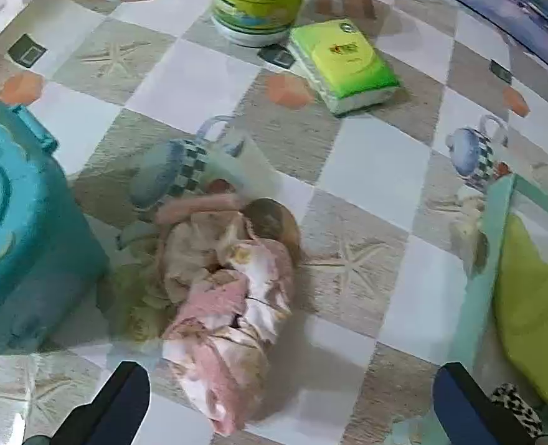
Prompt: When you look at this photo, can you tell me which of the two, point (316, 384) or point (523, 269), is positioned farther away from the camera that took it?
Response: point (523, 269)

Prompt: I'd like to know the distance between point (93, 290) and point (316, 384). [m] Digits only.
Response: 0.121

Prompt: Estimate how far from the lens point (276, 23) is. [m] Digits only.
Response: 0.219

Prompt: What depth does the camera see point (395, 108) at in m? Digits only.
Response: 0.243

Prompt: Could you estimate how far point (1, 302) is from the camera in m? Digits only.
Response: 0.095

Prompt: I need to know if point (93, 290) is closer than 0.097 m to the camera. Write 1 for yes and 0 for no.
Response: 0

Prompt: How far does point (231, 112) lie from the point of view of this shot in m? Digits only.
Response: 0.220

